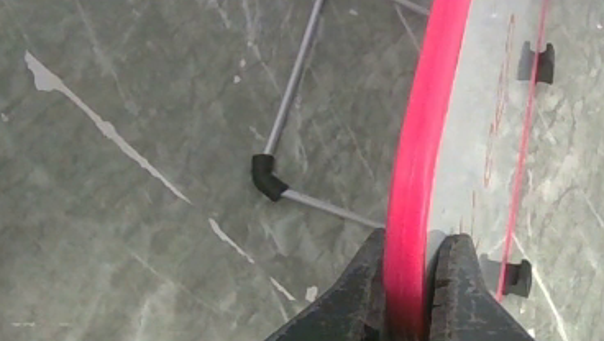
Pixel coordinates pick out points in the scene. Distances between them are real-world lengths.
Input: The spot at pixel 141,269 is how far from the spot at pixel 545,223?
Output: about 25.2 cm
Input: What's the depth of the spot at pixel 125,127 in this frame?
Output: about 36.2 cm
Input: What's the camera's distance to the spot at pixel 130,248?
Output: about 34.5 cm
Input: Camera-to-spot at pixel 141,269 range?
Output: about 34.3 cm
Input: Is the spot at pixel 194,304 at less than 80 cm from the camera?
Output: yes
